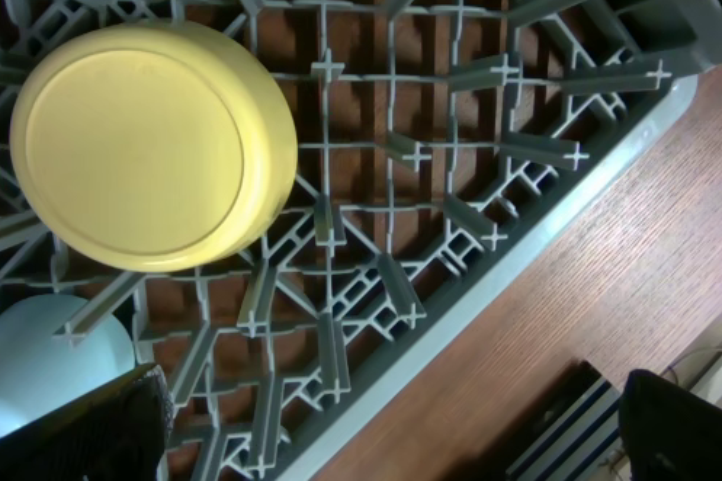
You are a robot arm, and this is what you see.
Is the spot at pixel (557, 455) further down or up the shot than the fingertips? down
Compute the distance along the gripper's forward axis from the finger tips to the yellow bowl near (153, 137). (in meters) 0.110
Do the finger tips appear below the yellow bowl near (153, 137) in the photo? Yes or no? yes
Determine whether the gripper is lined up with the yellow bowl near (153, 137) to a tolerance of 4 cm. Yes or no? no
